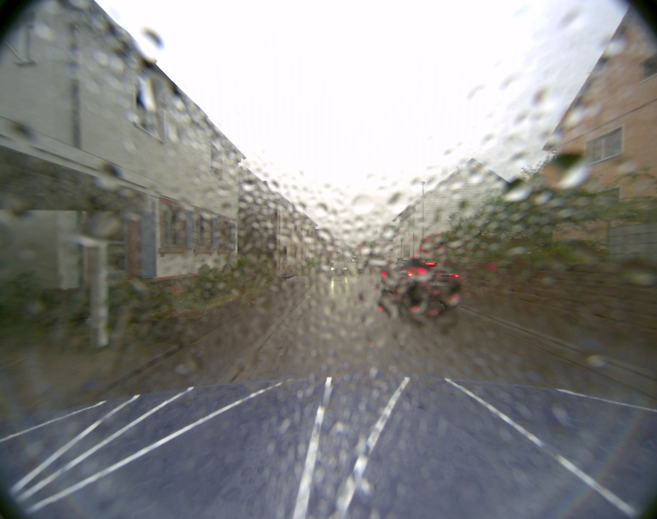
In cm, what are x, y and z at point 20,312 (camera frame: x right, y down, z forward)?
(-583, 95, 434)

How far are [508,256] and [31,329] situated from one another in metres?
12.8

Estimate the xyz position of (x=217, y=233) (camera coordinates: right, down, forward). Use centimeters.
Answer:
(-497, -128, 1019)

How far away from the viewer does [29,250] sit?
446 cm

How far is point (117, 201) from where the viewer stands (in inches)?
145

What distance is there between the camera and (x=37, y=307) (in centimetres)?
438

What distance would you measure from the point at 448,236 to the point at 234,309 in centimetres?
1677

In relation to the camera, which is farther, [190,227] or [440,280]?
[190,227]

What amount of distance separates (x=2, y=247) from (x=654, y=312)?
12.0 meters

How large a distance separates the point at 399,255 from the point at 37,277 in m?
26.8

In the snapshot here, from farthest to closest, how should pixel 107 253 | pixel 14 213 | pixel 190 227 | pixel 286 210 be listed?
pixel 286 210 → pixel 190 227 → pixel 107 253 → pixel 14 213

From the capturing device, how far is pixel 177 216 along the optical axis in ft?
25.9

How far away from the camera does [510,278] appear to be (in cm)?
732

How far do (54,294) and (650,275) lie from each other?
1098cm

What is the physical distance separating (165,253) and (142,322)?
2.91 meters

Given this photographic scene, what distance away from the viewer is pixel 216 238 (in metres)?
10.0

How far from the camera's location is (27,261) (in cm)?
448

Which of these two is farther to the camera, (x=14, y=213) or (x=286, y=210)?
(x=286, y=210)

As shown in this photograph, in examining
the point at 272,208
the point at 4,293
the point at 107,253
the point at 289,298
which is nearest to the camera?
the point at 4,293

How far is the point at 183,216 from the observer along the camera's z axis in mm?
7977

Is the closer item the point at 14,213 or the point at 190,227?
the point at 14,213

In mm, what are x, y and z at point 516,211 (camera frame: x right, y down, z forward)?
(7191, -1949, 8901)

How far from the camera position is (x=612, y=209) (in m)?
7.47
